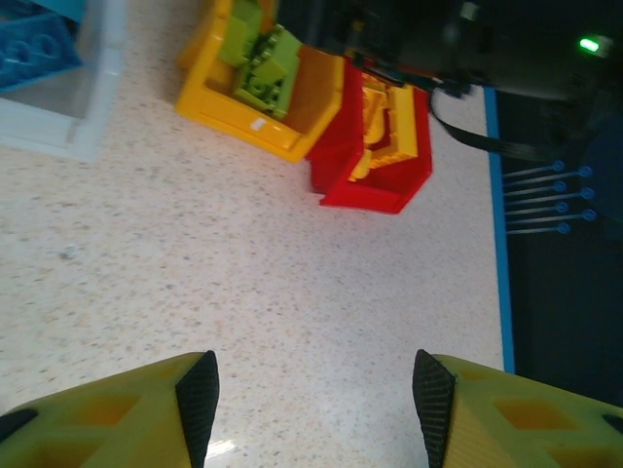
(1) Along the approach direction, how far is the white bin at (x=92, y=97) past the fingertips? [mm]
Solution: Close to 158 millimeters.
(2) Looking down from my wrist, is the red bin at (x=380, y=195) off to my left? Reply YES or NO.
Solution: NO
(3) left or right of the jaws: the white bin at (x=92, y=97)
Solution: From what I can see, left.
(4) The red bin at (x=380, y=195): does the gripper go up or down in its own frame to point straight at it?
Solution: In the gripper frame, pointing straight at the red bin at (x=380, y=195) requires the gripper to move down.
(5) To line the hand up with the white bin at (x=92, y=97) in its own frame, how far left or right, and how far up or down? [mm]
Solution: Move the gripper 130 millimeters to the left and 44 millimeters up.
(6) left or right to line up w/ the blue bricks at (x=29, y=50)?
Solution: I'd say left.
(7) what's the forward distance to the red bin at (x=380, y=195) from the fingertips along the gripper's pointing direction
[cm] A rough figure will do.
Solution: The red bin at (x=380, y=195): 31 centimeters.
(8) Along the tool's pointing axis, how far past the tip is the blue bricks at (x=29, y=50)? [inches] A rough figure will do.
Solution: I'd say 7 inches.
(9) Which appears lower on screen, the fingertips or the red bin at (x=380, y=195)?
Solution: In the image, the fingertips appear lower than the red bin at (x=380, y=195).
